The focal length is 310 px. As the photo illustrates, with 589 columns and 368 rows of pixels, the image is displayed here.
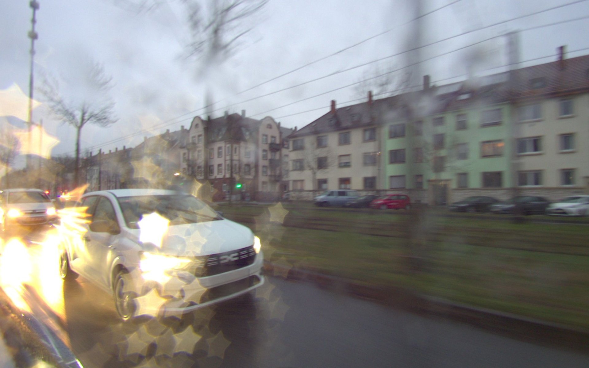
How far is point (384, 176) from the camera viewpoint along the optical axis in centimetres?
3867

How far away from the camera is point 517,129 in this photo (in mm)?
13374

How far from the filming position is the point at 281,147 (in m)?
69.7

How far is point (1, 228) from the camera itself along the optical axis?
11878 millimetres

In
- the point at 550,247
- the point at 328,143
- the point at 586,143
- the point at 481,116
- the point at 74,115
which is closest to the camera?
the point at 550,247

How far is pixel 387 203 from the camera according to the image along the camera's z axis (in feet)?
89.1

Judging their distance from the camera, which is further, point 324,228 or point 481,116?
point 481,116

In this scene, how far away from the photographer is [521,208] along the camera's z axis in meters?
13.2

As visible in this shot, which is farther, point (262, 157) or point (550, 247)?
point (262, 157)

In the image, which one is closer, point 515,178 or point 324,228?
point 324,228

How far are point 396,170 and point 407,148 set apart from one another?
9.28ft

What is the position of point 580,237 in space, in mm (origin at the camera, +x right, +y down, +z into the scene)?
(8063, 1479, 8488)

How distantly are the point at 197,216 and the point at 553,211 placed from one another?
23.4 m

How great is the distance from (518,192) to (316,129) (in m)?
35.3

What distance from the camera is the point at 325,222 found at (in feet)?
43.2

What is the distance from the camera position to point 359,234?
8.95m

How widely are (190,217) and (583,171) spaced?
3496 cm

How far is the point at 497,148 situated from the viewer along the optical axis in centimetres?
3132

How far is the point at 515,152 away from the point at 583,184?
815 inches

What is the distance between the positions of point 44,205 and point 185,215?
11.7 metres

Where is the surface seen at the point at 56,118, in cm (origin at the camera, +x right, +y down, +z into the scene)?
(-1422, -382, 1864)

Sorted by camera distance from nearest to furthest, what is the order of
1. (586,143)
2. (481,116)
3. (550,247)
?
1. (550,247)
2. (586,143)
3. (481,116)

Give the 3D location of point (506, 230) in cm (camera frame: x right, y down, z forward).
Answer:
(727, 155, 1030)
